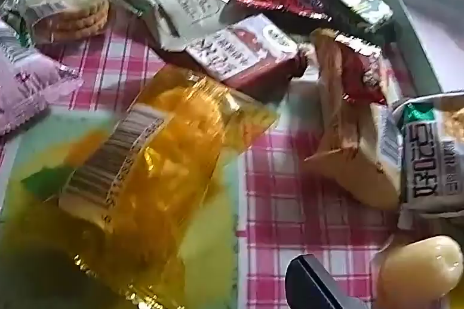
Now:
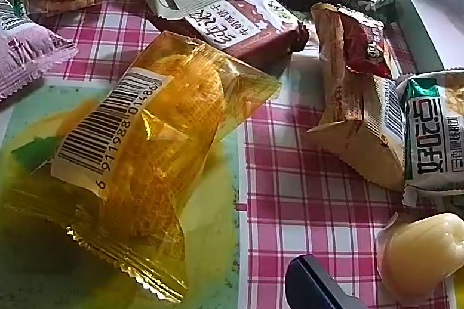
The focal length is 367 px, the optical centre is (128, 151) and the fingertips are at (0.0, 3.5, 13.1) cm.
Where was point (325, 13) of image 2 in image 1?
[323, 40]
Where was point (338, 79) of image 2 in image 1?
[335, 107]
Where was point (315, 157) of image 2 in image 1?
[312, 182]
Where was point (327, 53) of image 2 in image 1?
[326, 79]
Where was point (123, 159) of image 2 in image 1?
[127, 194]
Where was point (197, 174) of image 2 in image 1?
[198, 204]
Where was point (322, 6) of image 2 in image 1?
[321, 32]
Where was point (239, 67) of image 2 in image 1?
[239, 100]
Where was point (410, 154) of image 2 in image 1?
[406, 179]
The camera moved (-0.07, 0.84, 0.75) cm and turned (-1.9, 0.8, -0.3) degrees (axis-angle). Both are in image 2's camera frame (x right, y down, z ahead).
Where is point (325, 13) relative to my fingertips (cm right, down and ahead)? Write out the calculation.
In image 1: (323, 40)
Lens distortion: too large to triangulate
Depth by eye ≈ 18.2 cm
Right of the camera ≈ 11.5 cm
Down from the camera ≈ -8.1 cm
From the fingertips = (right, down, depth) - fingertips = (11.5, -8.1, 18.2) - (0.0, 3.5, 13.1) = (11.5, -11.6, 5.1) cm
If I closed now, would that point be between the fingertips? no
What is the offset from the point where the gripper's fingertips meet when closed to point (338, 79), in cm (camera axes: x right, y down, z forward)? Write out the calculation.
In image 1: (335, 107)
Lens distortion: too large to triangulate
Depth by eye ≈ 15.3 cm
Right of the camera ≈ 10.1 cm
Down from the camera ≈ -3.5 cm
From the fingertips = (right, down, depth) - fingertips = (10.1, -3.5, 15.3) - (0.0, 3.5, 13.1) = (10.1, -7.0, 2.2) cm
If I closed now, would that point be between the fingertips? no
